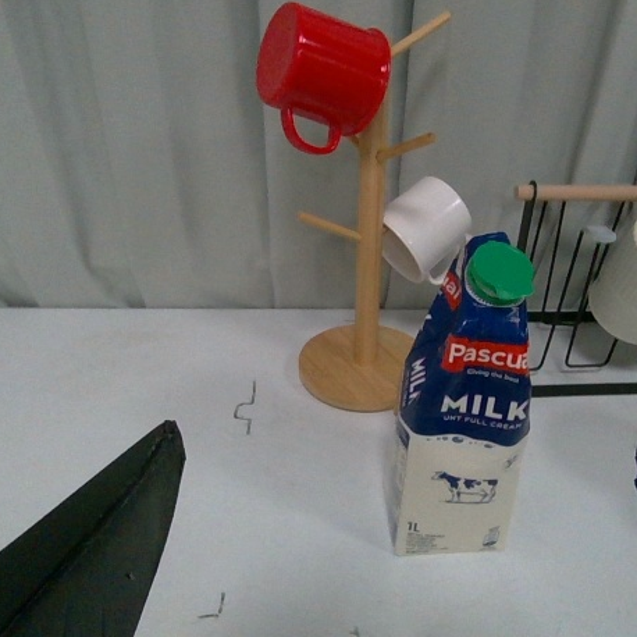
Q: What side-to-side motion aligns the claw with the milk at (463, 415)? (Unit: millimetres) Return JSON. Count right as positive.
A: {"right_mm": 52}
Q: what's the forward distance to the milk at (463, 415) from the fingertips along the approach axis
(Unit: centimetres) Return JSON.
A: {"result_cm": 15}
